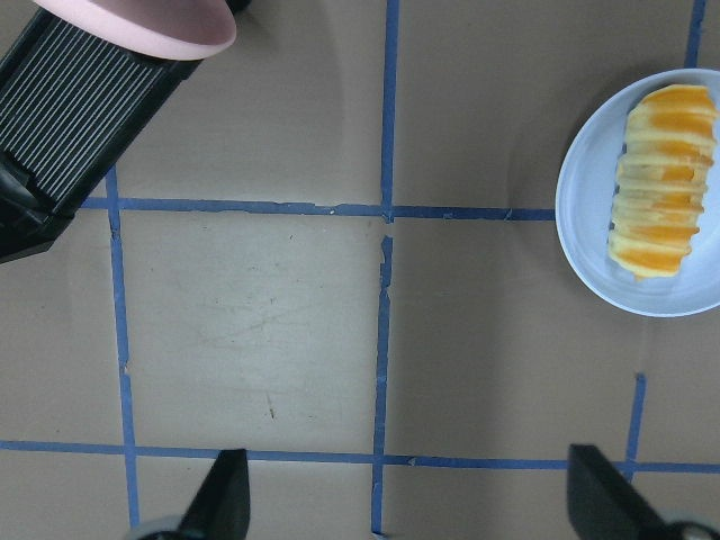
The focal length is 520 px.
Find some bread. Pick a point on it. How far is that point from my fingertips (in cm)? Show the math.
Where the fingertips would meet: pixel (403, 459), depth ≈ 16.0 cm
Bread: pixel (659, 186), depth ≈ 39.6 cm
Ahead = object depth − fingertip depth = 39.6 − 16.0 = 23.6 cm
Right of the fingertips ≈ 21.3 cm
Down from the fingertips ≈ -12.3 cm
Straight-line distance = √(ahead² + right² + down²) = √(23.6² + 21.3² + (-12.3)²) = 34.1 cm
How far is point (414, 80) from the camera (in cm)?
42.8
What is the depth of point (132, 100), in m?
0.41
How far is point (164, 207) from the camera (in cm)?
45.3
